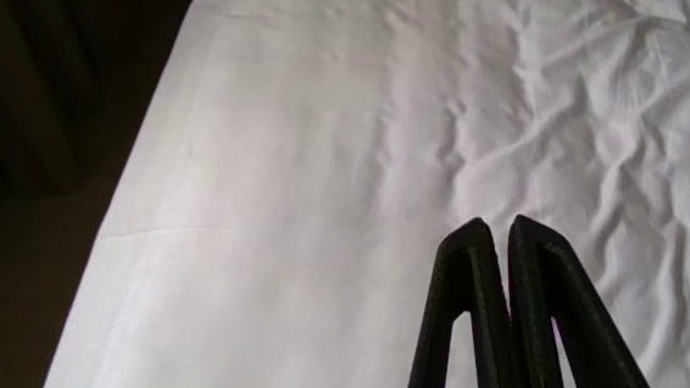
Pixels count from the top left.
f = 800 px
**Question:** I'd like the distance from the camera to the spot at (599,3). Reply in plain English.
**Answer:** The camera is separated from the spot at (599,3) by 0.827 m.

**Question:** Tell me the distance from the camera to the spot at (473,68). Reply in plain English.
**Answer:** The estimated depth of the spot at (473,68) from the camera is 0.770 m.

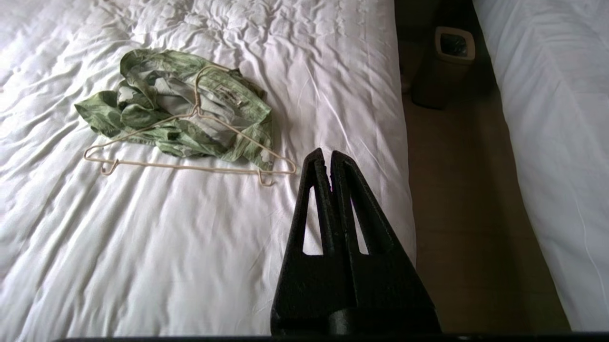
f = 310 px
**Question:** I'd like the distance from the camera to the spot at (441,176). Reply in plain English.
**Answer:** The camera is separated from the spot at (441,176) by 1.329 m.

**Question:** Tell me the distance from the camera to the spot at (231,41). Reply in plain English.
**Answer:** The estimated depth of the spot at (231,41) from the camera is 0.788 m.

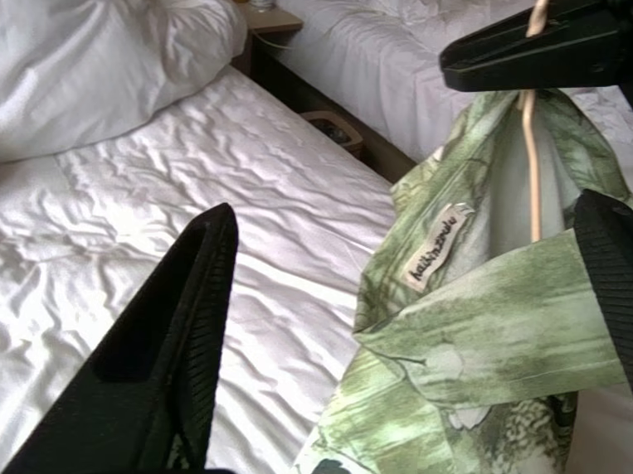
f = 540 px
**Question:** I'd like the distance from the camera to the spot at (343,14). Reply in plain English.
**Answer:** The camera is separated from the spot at (343,14) by 1.662 m.

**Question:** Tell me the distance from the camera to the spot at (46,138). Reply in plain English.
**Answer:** The estimated depth of the spot at (46,138) from the camera is 0.860 m.

